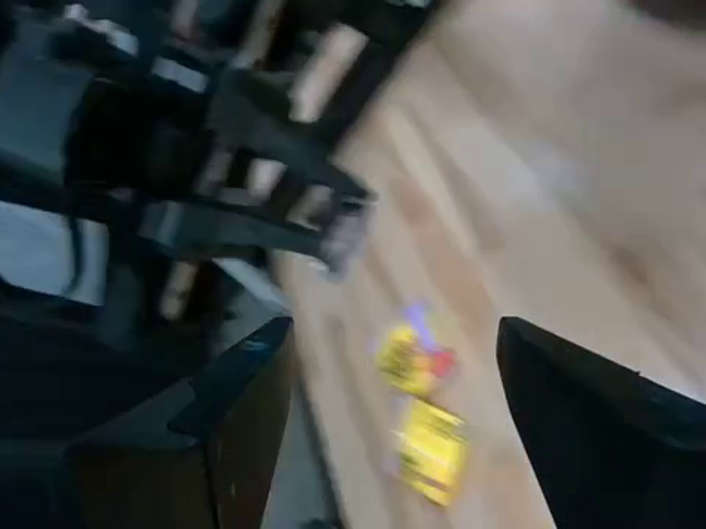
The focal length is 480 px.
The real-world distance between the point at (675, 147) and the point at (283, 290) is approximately 20.3 inches.
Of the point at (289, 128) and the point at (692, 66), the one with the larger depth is the point at (692, 66).
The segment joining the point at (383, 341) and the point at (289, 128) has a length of 13.2 inches.
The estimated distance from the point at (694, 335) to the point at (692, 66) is 7.1 inches.
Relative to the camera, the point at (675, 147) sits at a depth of 12.4 inches.
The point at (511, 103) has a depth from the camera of 16.9 inches.
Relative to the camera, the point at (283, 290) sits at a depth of 27.6 inches.
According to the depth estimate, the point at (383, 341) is 20.2 inches from the camera.
